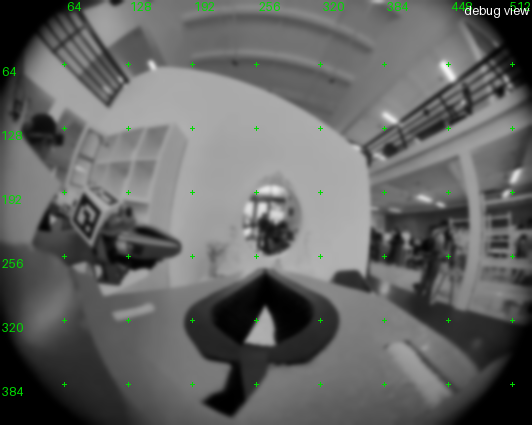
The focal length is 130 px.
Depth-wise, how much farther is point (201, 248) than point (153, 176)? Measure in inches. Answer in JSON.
{"estimate_in": 9.0}
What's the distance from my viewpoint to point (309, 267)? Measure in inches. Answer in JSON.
{"estimate_in": 36.9}
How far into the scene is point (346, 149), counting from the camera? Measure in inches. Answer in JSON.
{"estimate_in": 44.3}
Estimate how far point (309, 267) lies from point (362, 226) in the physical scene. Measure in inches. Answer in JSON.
{"estimate_in": 27.8}
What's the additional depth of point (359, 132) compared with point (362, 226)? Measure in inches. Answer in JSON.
{"estimate_in": 98.4}
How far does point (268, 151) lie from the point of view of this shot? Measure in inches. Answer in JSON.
{"estimate_in": 39.5}
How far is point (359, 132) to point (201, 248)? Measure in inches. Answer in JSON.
{"estimate_in": 227.4}
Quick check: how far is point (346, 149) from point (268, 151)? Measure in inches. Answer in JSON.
{"estimate_in": 34.3}
